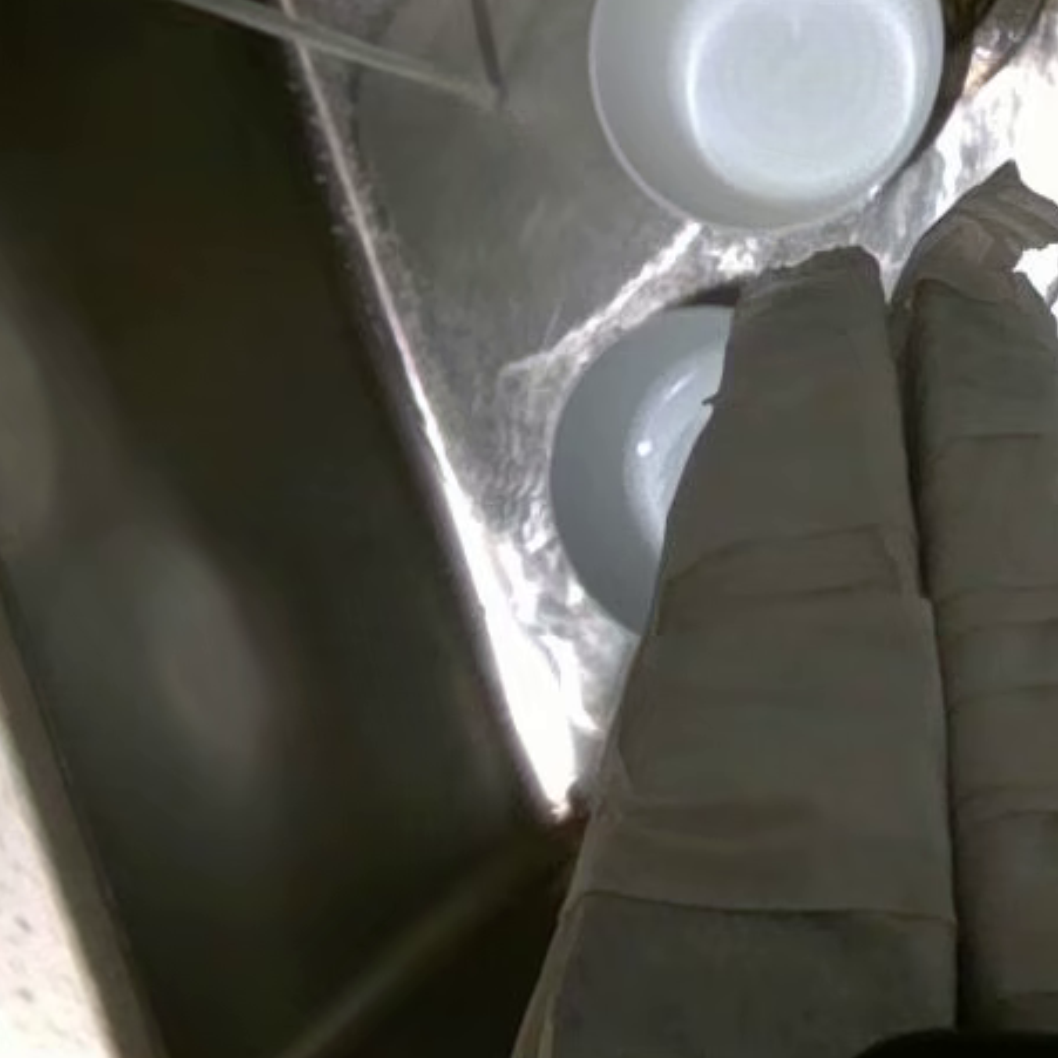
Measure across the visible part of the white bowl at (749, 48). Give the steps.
Physical size ~ 12.2 cm
Edges: (585, 48), (944, 48)
Apparent size = 944 - 585 = 359 px
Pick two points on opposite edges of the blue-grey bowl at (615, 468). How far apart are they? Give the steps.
Physical size ~ 10.5 cm
Edges: (580, 582), (667, 307)
Apparent size = sqrt((667 - 580)**2 + (582 - 307)**2) = 288 px
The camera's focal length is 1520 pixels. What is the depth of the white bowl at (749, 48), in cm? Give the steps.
Distance = focal length * physical size / apparent size = 1520 * 12.2 / 359 = 51.7 cm
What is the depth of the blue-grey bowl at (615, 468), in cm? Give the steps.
Distance = focal length * physical size / apparent size = 1520 * 10.5 / 288 = 55.4 cm
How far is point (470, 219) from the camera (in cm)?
58.1
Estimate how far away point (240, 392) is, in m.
0.528
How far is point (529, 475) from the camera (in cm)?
58.3
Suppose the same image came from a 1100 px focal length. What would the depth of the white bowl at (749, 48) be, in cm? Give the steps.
Distance = focal length * physical size / apparent size = 1100 * 12.2 / 359 = 37.4 cm
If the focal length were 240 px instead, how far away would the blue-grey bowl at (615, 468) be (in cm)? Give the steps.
Distance = focal length * physical size / apparent size = 240 * 10.5 / 288 = 8.8 cm
